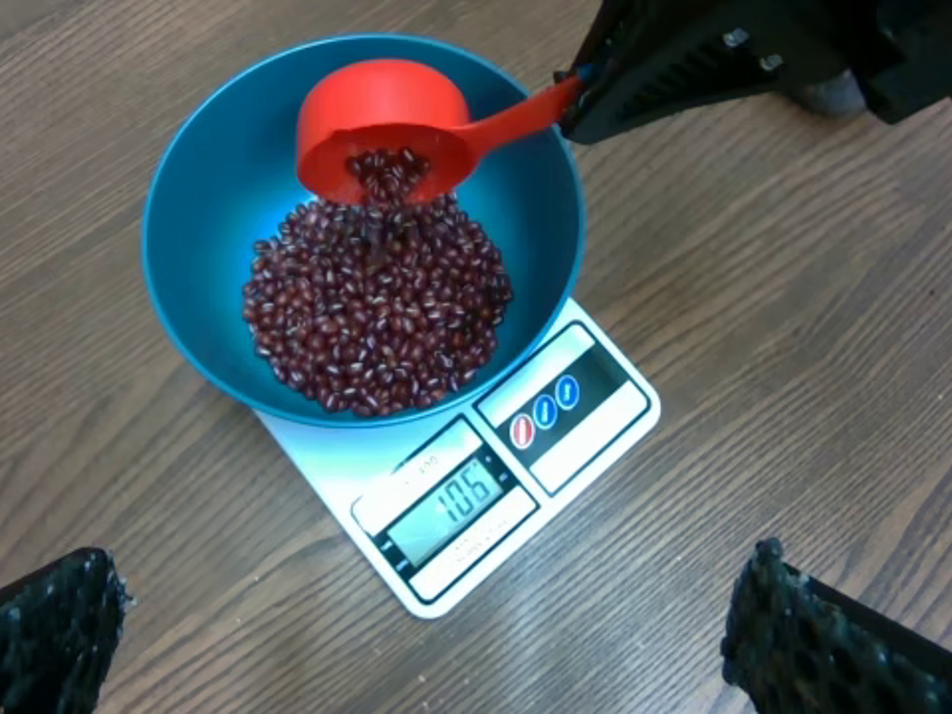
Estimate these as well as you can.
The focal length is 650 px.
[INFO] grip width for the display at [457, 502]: 0.022 m
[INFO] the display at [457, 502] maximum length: 0.051 m
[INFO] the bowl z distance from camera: 0.284 m
